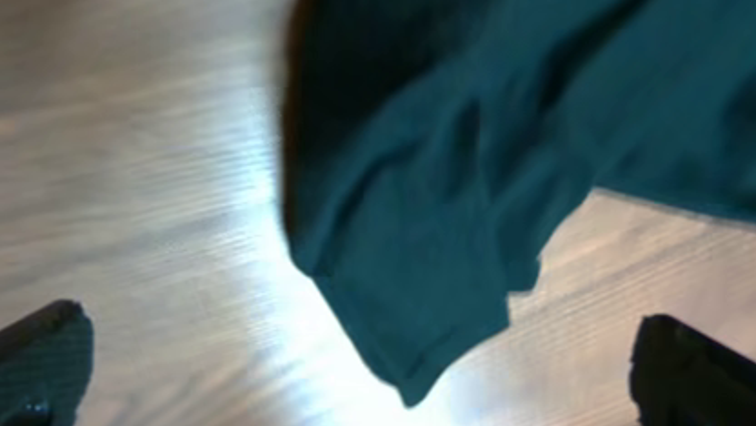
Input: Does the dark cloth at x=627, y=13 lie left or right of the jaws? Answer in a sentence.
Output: For alignment with the dark cloth at x=627, y=13, the direction of travel is right.
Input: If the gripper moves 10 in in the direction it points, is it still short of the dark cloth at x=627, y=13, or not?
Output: nope
